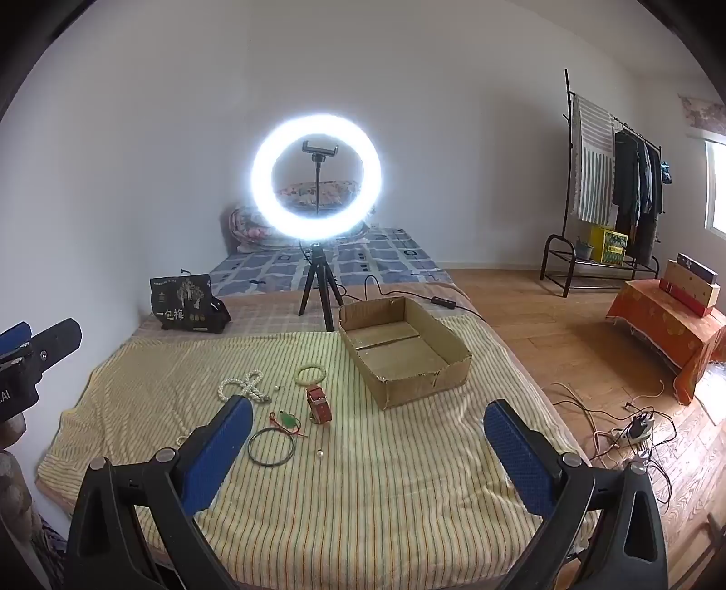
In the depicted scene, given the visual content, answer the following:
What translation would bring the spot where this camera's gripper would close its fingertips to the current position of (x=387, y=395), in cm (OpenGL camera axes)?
(3.1, -7.9, -26.6)

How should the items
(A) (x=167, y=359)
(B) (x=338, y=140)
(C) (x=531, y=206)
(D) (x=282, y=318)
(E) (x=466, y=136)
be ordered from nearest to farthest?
(B) (x=338, y=140) < (A) (x=167, y=359) < (D) (x=282, y=318) < (E) (x=466, y=136) < (C) (x=531, y=206)

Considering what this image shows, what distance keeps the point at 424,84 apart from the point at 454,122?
350mm

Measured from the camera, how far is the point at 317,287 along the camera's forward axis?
3.020ft

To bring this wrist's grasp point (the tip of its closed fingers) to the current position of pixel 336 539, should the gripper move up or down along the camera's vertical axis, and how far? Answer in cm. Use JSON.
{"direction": "down", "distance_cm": 21.4}

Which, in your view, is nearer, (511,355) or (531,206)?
(511,355)

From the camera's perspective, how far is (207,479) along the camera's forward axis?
0.065 m

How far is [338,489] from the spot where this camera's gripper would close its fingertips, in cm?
24.8

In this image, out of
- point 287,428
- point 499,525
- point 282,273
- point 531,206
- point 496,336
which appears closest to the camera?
point 499,525

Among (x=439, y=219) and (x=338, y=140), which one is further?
(x=439, y=219)

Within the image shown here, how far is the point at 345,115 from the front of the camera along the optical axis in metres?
1.470

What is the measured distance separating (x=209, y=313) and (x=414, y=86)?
184.3 cm

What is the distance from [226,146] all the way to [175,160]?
540 millimetres

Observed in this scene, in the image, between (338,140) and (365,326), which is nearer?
(338,140)

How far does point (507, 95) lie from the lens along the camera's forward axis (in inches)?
53.61

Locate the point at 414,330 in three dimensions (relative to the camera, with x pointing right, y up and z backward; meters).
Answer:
(0.109, -0.031, -0.615)

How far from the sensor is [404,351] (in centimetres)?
54.7

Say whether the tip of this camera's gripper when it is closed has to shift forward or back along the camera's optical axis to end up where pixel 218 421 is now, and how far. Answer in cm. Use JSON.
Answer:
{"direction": "back", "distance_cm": 4.7}

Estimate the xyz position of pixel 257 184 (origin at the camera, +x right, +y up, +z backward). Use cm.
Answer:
(-21.5, 26.2, -47.9)

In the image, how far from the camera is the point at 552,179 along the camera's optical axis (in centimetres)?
167.3

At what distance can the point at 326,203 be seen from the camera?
1273mm

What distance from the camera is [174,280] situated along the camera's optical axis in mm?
593

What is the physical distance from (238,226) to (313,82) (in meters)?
1.108

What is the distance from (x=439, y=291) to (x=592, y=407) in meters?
0.745

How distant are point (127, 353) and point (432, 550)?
2.502ft

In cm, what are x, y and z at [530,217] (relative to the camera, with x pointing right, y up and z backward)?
(131.2, 78.4, -184.0)

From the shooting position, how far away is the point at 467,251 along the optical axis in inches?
78.11
